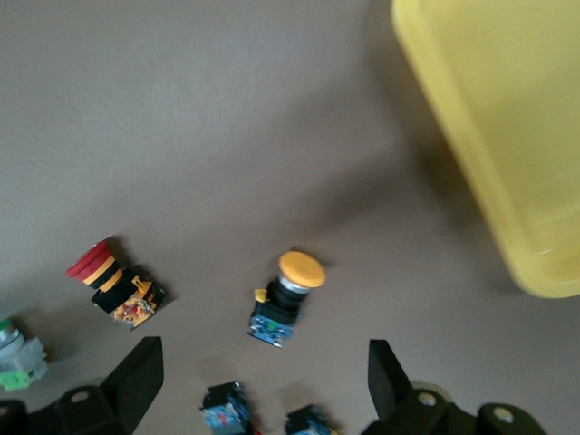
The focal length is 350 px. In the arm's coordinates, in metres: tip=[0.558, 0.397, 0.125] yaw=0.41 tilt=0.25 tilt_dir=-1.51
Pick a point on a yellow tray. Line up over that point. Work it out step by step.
Yellow tray: pixel (496, 62)
Where the gripper would land: (291, 235)
Error right in the image ≈ 0.139 m
Error up in the image ≈ 0.129 m
Image right, in the arm's axes = (cos(yaw), sin(yaw)) = (cos(0.41), sin(0.41)) = (0.917, 0.399)
Image up, in the arm's axes = (-sin(yaw), cos(yaw)) = (-0.399, 0.917)
Move = error right · image right + error up · image up = 0.139 · (0.917, 0.399) + 0.129 · (-0.399, 0.917) = (0.076, 0.174) m
New position = tip + move = (0.558, 0.397) + (0.076, 0.174) = (0.634, 0.571) m
Distance to move = √(0.076² + 0.174²) = 0.190 m
Already lined up (within 0.02 m)? 0.190 ≥ 0.02, so no
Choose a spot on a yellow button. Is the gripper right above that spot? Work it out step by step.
Yellow button: pixel (303, 269)
Where the gripper would land: (291, 235)
Error right in the image ≈ 0.011 m
Error up in the image ≈ -0.018 m
Image right, in the arm's axes = (cos(yaw), sin(yaw)) = (cos(0.41), sin(0.41)) = (0.917, 0.399)
Image up, in the arm's axes = (-sin(yaw), cos(yaw)) = (-0.399, 0.917)
Move = error right · image right + error up · image up = 0.011 · (0.917, 0.399) + (-0.018) · (-0.399, 0.917) = (0.017, -0.012) m
New position = tip + move = (0.558, 0.397) + (0.017, -0.012) = (0.575, 0.385) m
Distance to move = √(0.017² + (-0.012)²) = 0.021 m
Lined up (within 0.02 m)? 0.021 ≥ 0.02, so no
